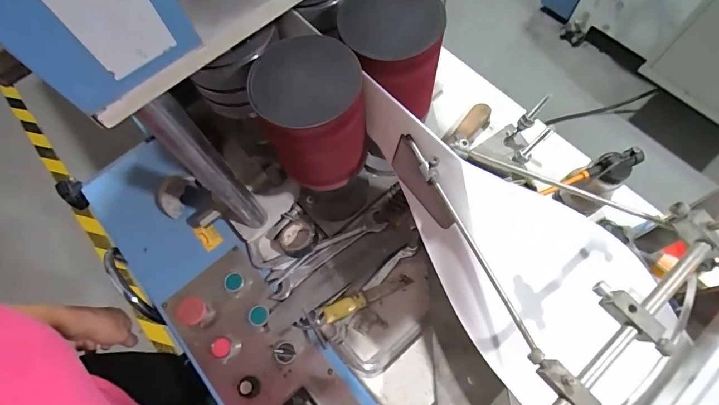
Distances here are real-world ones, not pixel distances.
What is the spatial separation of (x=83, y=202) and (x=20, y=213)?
0.976 m

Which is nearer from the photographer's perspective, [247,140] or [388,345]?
[388,345]

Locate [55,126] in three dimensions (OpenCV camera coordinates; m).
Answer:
(-1.227, -0.305, 1.522)

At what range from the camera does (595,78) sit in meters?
1.499

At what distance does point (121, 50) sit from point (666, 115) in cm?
172.5

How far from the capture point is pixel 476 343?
14.48 inches

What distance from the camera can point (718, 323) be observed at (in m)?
0.419

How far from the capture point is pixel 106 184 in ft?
2.185

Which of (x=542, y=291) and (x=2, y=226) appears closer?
(x=542, y=291)

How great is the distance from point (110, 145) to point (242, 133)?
1258 mm

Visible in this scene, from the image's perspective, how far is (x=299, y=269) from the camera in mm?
570

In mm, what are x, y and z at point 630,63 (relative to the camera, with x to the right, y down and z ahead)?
(1112, -569, 1551)

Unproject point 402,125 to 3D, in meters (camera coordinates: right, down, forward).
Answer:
(0.044, -0.078, 0.383)

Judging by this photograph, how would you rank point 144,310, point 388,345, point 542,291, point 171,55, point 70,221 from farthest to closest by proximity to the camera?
point 70,221, point 144,310, point 388,345, point 542,291, point 171,55

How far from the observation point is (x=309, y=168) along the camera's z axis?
41.2cm

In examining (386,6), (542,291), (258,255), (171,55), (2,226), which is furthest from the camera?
(2,226)

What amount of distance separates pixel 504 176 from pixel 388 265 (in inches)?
9.84

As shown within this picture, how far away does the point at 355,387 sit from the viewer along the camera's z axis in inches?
20.21

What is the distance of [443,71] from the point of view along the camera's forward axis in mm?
672

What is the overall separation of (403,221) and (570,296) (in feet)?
0.836

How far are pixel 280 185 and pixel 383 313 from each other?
25.6 cm

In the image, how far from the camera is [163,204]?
0.596 metres

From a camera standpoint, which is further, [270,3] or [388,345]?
[388,345]
